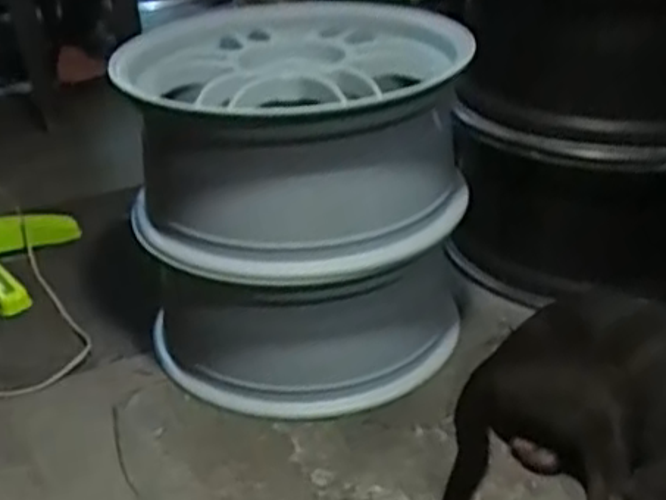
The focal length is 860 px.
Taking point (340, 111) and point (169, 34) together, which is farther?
point (169, 34)

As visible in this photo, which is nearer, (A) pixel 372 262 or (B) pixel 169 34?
(A) pixel 372 262

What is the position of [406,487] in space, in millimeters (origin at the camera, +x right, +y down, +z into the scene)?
(87, 281, 1016)

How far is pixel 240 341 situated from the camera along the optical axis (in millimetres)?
1158

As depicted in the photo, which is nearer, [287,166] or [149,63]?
[287,166]

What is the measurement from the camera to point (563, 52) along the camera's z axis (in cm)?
117.6

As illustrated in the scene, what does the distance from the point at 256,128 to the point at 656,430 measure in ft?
1.755

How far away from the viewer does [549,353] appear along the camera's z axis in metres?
1.054

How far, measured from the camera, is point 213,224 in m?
1.057

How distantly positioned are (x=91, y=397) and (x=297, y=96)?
0.536m

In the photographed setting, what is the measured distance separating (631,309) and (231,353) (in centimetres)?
51.5

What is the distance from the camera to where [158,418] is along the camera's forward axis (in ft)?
3.766

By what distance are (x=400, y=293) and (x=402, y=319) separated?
0.042m

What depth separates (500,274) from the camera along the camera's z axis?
4.502 feet

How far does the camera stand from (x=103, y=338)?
1.313 m

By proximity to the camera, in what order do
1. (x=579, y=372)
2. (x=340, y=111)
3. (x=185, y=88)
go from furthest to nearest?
(x=185, y=88)
(x=579, y=372)
(x=340, y=111)

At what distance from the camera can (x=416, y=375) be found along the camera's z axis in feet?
3.866

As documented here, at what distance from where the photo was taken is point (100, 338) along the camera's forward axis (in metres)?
1.320

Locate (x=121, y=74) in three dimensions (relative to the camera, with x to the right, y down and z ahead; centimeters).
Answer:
(-26.3, -21.9, 106.0)

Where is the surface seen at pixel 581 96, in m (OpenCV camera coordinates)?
(0.348, -0.215, 1.228)

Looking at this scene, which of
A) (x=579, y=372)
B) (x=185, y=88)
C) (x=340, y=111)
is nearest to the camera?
(x=340, y=111)

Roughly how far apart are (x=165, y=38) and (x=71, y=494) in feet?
2.014

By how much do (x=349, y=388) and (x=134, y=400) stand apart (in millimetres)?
298
